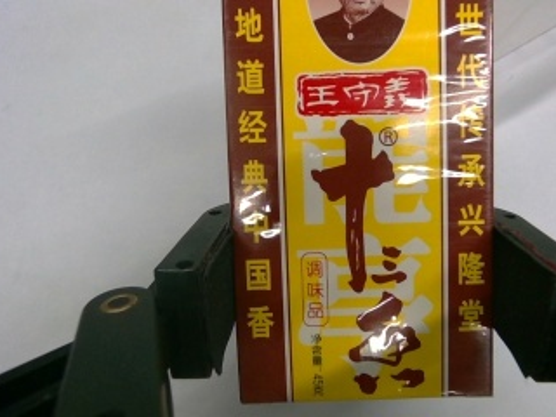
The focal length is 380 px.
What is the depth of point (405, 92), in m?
0.074
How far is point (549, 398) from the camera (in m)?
0.140
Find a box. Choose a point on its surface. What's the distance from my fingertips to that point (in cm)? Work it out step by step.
Where the fingertips would meet: pixel (353, 233), depth ≈ 11.4 cm
Box: pixel (360, 75), depth ≈ 7.3 cm
Forward = object depth − fingertip depth = 7.3 − 11.4 = -4.1 cm
Right of the fingertips ≈ -0.2 cm
Down from the fingertips ≈ -3.3 cm
Total distance = √(forward² + right² + down²) = √((-4.1)² + (-0.2)² + (-3.3)²) = 5.3 cm
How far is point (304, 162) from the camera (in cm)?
7.5
